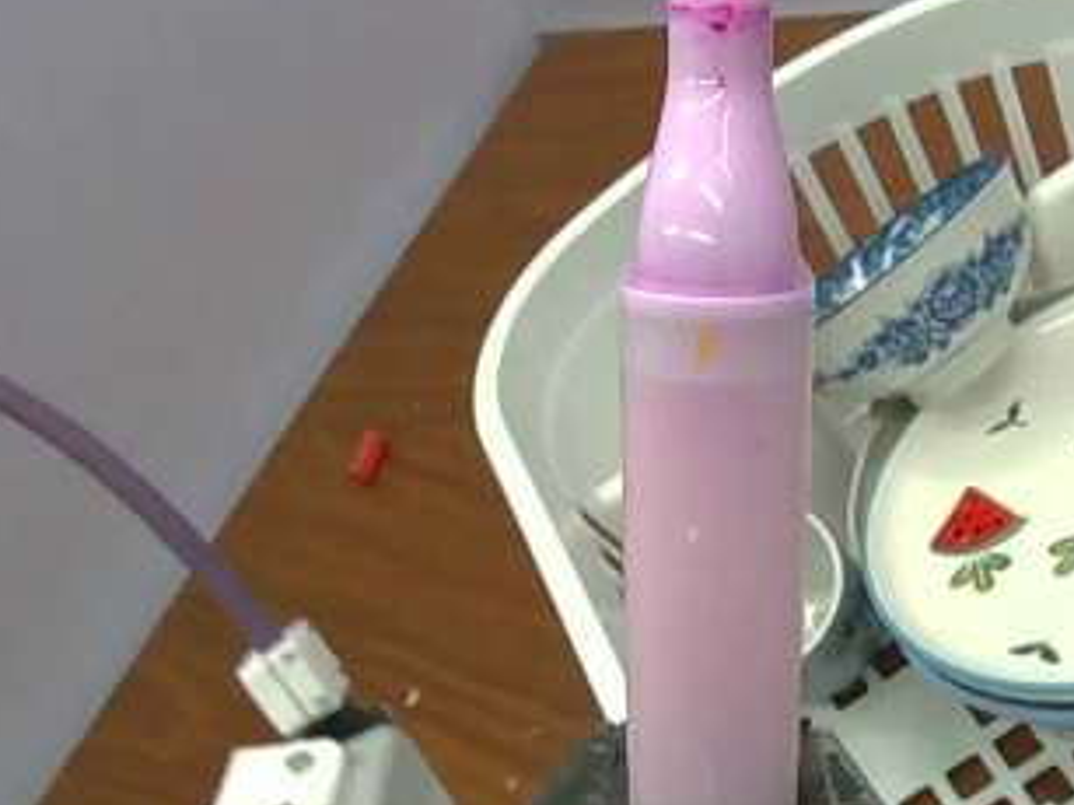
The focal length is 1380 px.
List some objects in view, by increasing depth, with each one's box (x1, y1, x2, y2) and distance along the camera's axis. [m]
- blue and white bowl: [815, 154, 1032, 406]; 0.478 m
- white cup: [801, 511, 882, 704]; 0.495 m

